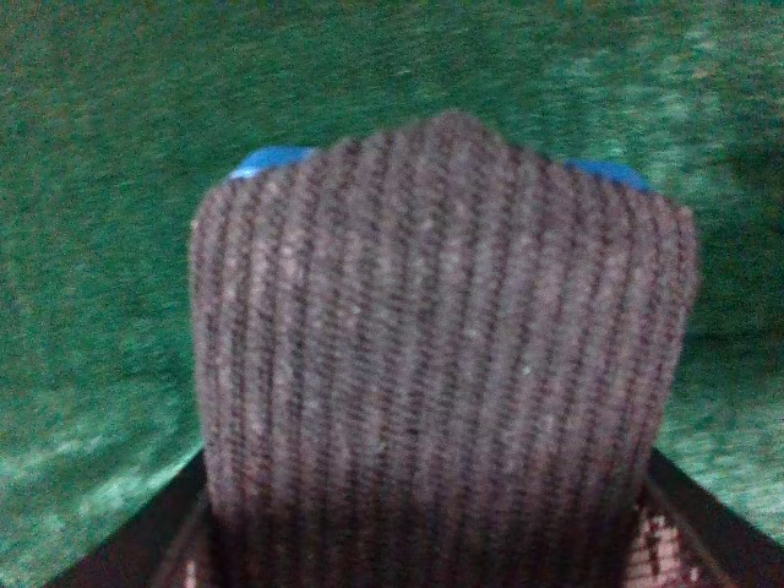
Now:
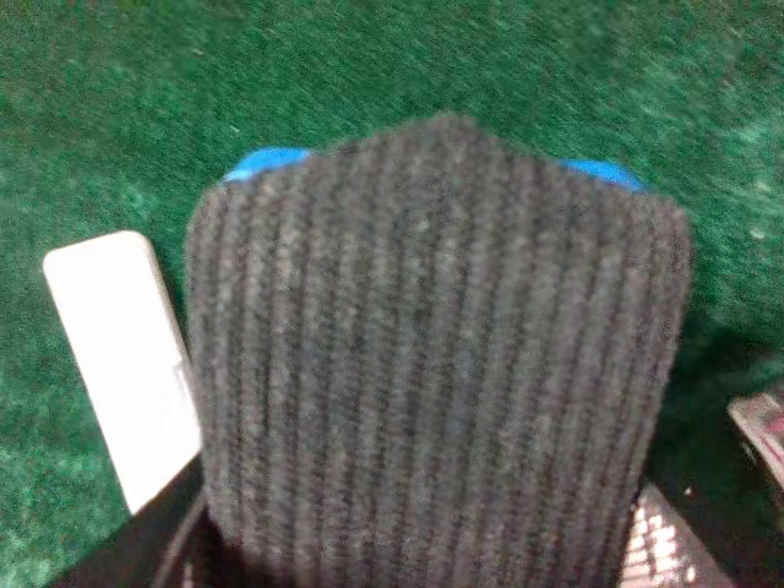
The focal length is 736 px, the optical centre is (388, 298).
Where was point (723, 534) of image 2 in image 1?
on the gripper
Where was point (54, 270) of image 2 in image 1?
out of view
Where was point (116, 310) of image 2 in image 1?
out of view
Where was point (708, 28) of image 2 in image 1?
[145, 152]
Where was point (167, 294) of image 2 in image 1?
out of view
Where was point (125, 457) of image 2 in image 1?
out of view
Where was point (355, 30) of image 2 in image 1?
out of view
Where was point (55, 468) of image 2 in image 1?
out of view
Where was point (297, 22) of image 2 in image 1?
out of view
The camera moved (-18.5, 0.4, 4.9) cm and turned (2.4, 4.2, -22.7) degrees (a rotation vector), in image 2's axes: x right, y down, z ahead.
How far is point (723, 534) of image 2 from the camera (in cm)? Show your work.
Same point in image 1: it moves with the camera, so can't triangulate
Depth by eye: about 7.4 cm
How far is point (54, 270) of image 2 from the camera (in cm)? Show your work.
Same point in image 1: out of view, so can't triangulate
Depth by eye: about 26.1 cm
